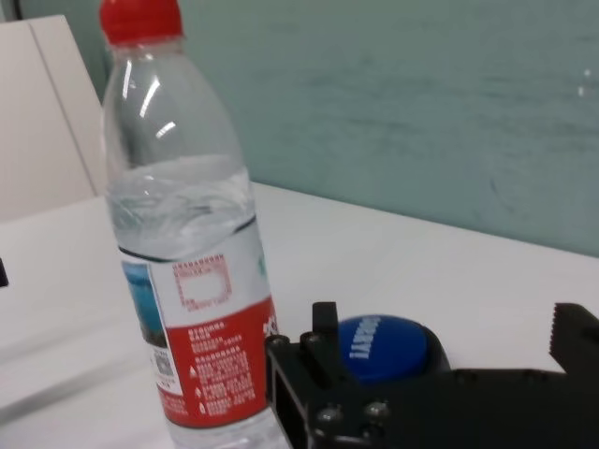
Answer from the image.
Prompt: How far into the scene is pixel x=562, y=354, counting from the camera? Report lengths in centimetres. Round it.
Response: About 16 centimetres.

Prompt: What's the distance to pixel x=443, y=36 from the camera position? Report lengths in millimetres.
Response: About 494 millimetres.

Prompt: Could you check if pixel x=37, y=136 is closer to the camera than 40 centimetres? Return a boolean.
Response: False

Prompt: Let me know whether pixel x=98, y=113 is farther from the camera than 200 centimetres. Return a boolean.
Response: False

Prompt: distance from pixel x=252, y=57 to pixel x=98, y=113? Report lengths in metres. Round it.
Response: About 0.51 metres.

